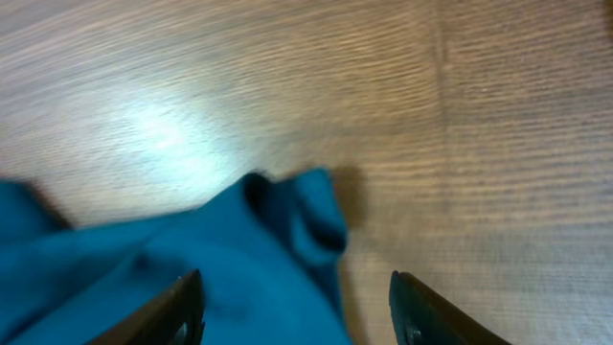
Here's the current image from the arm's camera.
Find: distance between gripper tips and the blue cloth seen at x=262, y=239. A rough figure will do. Don't use digits. Answer: Five centimetres.
